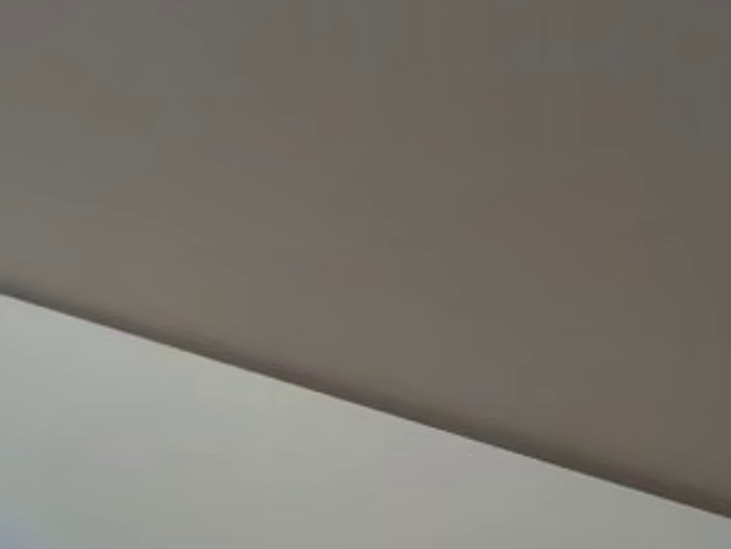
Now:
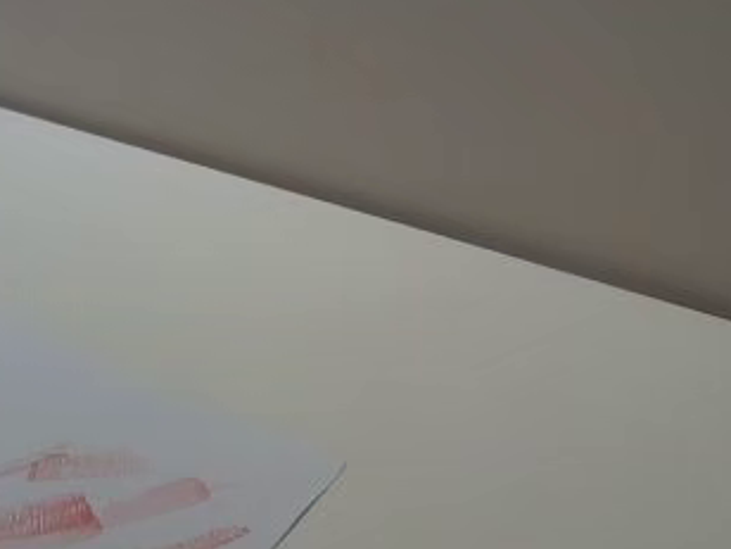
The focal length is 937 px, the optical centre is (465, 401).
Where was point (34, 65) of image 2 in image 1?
[117, 285]
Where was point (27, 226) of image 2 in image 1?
[112, 454]
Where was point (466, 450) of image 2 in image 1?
out of view
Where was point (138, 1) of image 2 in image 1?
[218, 234]
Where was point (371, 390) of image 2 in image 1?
out of view
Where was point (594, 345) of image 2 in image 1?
out of view
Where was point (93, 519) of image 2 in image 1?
out of view
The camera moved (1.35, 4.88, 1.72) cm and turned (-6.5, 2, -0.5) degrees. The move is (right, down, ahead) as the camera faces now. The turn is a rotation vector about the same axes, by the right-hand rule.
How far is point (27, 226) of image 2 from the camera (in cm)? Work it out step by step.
Same point in image 1: (112, 454)
Lens distortion: small
Corrected for the turn = (112, 454) rotated by (6.5, -2, 0.5) degrees = (74, 344)
Parallax in y = 344 - 226 = 118 px
Pixels from centre = 344 - 401 = -57 px
Depth = (focal length × move down - pixels from centre × move ahead) / parallax = (937 × 4.88 - (-57) × 1.72) / 118 = (4572.56 - (-98.04)) / 118 = 4670.6 / 118 = 39.6 cm
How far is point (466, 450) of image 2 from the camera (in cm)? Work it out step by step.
Same point in image 1: out of view, so can't triangulate
Depth ≈ 31.1 cm
